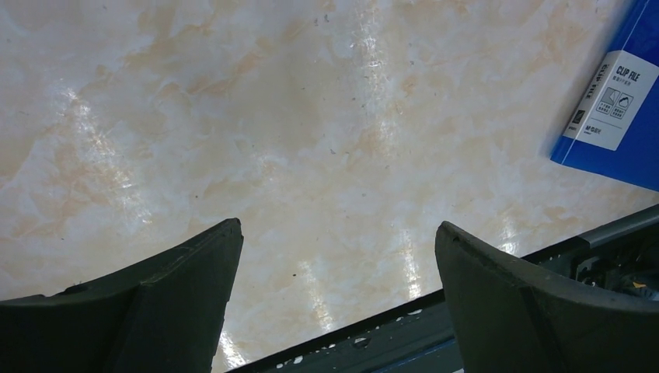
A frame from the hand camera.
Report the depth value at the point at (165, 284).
3.4 in

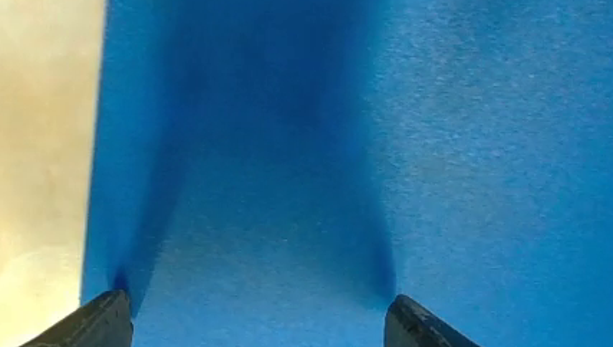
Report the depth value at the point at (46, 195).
5.2 in

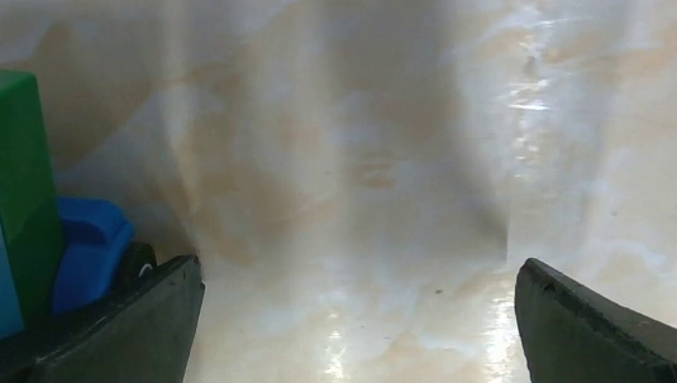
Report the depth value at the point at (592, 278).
6.4 in

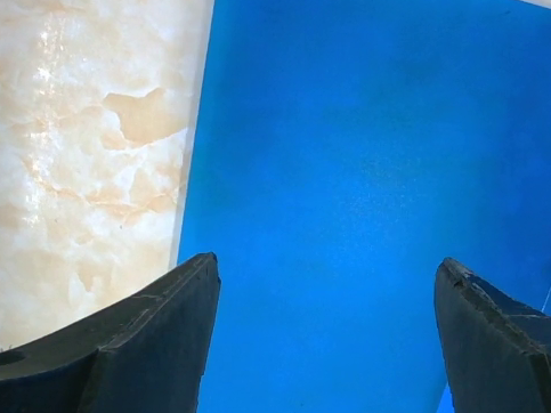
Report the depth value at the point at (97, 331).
3.6 in

